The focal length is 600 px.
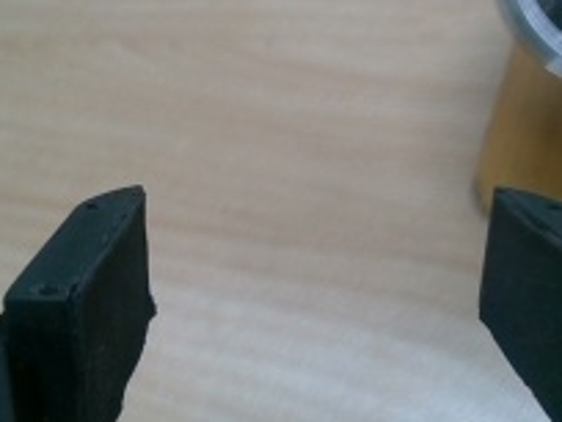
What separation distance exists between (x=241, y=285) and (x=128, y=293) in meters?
0.106

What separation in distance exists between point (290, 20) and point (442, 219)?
0.438 feet

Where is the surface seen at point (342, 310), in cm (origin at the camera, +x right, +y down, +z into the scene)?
(1.8, 2.9, 17.8)

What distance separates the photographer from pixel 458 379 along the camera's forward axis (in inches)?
6.19

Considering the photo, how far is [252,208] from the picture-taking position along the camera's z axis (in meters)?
0.212

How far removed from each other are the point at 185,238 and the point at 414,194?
8.0cm

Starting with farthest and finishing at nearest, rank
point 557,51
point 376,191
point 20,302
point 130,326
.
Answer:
1. point 376,191
2. point 557,51
3. point 130,326
4. point 20,302

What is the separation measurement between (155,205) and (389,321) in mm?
101

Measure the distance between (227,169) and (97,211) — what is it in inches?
5.33

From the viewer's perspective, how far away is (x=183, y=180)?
0.230 metres

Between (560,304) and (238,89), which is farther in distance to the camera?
(238,89)

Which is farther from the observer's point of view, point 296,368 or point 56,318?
point 296,368

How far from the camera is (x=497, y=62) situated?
0.728ft

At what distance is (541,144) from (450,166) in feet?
0.093

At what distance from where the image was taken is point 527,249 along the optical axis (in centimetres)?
8.9

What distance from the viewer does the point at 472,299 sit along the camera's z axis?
0.557 feet

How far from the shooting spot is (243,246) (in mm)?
202

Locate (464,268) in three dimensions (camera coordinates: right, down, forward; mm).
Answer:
(53, 17, 176)

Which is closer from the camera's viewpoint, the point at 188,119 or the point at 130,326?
the point at 130,326

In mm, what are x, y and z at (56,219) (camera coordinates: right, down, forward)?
(-90, 3, 236)

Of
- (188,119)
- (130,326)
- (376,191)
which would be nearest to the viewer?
(130,326)

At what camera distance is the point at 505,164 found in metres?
0.190

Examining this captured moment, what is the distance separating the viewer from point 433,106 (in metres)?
0.217
